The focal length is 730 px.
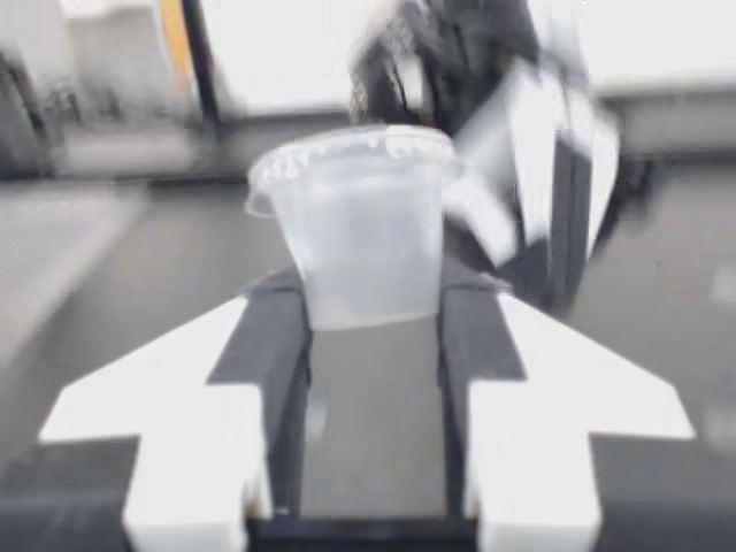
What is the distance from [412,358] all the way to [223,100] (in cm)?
52.6

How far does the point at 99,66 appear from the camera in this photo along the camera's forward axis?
326.5 centimetres

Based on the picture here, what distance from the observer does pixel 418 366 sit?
430mm

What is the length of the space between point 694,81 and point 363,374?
0.580 metres

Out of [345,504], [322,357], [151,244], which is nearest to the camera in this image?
[345,504]

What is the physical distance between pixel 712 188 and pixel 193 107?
57.0 cm

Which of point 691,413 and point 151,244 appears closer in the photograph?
point 691,413

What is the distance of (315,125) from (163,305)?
379mm

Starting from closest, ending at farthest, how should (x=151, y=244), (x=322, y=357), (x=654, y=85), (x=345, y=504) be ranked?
(x=345, y=504) < (x=322, y=357) < (x=151, y=244) < (x=654, y=85)

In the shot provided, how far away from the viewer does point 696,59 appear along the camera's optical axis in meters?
0.857

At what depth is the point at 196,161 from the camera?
2.407ft

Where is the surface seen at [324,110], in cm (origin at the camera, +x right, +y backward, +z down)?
(-4.6, -85.1, -20.4)

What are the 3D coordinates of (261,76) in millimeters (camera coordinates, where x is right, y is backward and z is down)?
(-129, -920, -264)

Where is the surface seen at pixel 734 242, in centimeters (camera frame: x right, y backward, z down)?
(26.5, -52.5, -3.2)

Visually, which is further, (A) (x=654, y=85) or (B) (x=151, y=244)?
(A) (x=654, y=85)

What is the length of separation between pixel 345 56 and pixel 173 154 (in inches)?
10.70

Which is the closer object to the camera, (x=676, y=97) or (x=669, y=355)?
(x=669, y=355)

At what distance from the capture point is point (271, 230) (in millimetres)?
614

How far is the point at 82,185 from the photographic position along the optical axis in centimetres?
73.9

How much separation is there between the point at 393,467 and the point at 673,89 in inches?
23.62

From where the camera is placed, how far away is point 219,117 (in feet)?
2.790

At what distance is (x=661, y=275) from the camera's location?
1.624 ft

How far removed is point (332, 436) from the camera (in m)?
0.383
